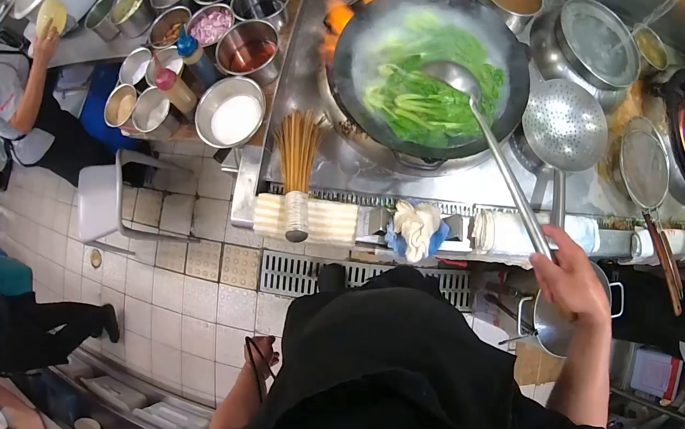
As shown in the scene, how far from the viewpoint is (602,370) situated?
12.68 inches

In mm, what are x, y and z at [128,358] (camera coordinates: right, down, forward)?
(-1255, 851, 1505)

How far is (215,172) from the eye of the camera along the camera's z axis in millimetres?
1559

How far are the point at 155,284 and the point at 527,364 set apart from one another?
1921 mm

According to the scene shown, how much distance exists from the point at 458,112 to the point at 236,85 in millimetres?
511

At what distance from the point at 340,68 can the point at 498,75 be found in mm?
369

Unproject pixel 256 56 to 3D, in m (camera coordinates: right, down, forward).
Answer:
(-0.231, -0.394, 0.770)

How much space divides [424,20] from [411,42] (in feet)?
0.24

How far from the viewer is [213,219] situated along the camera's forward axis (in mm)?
1574

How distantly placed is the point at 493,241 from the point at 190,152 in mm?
1476

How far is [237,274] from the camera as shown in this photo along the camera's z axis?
5.030 ft

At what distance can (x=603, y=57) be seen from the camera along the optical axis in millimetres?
642

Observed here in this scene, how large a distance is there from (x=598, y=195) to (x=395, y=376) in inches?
33.88

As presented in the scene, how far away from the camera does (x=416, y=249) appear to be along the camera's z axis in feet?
2.12

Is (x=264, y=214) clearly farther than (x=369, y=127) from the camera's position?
Yes

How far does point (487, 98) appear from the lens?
0.67 meters

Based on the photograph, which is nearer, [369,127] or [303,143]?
[369,127]

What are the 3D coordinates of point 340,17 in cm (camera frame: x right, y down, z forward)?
(-1.6, -42.7, 64.2)

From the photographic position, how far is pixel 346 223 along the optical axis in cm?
71.7

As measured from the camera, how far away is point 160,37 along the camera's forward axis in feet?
2.46
